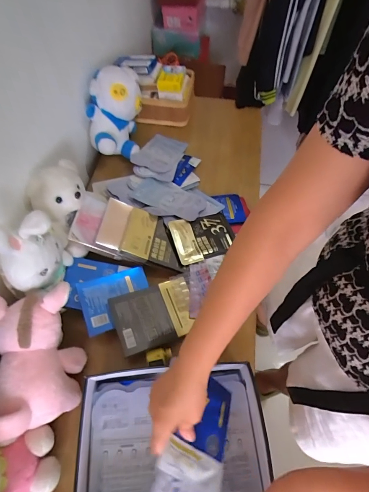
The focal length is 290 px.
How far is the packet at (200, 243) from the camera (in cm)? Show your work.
Endpoints: (174, 246), (231, 228)
Physical span ≈ 15.4 cm
Span in the image = sqrt((231 - 174)^2 + (246 - 228)^2) = 60 px
Distance = focal length * physical span / span in the image = 290 * 15.4 / 60 = 74.4 cm
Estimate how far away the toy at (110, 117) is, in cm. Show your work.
Endpoints: (115, 65), (110, 155)
Physical span ≈ 26.8 cm
Span in the image = sqrt((115 - 110)^2 + (155 - 65)^2) = 90 px
Distance = focal length * physical span / span in the image = 290 * 26.8 / 90 = 86.4 cm
